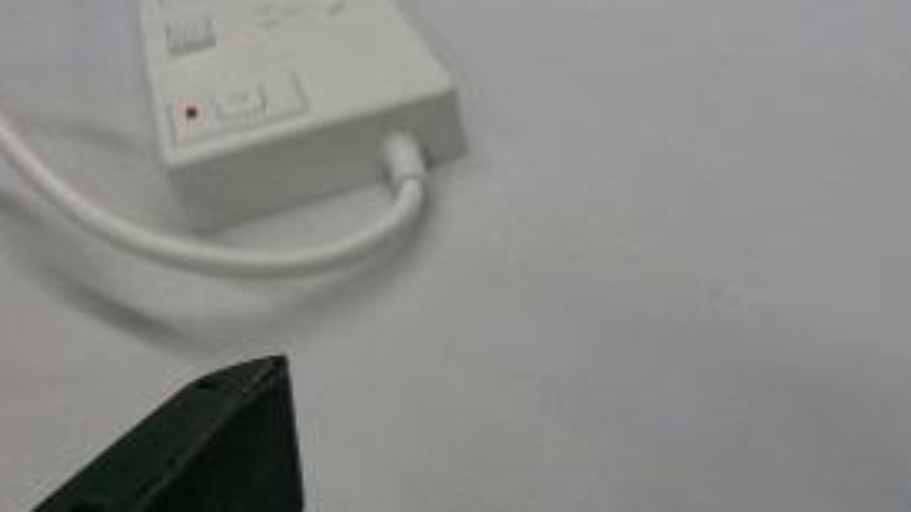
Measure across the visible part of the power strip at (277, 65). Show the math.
True size ≈ 8.4 cm
Opposite edges: (153, 88), (418, 40)
Size in the image = √((418 − 153)² + (88 − 40)²) = 269 px
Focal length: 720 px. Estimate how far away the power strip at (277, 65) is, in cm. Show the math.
Depth = focal length × true size / size in the image = 720 × 8.4 / 269 = 22.5 cm
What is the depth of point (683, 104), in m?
0.248
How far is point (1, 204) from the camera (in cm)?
22.7
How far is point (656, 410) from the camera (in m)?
0.163
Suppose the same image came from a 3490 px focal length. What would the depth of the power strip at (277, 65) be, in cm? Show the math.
Depth = focal length × true size / size in the image = 3490 × 8.4 / 269 = 109.0 cm
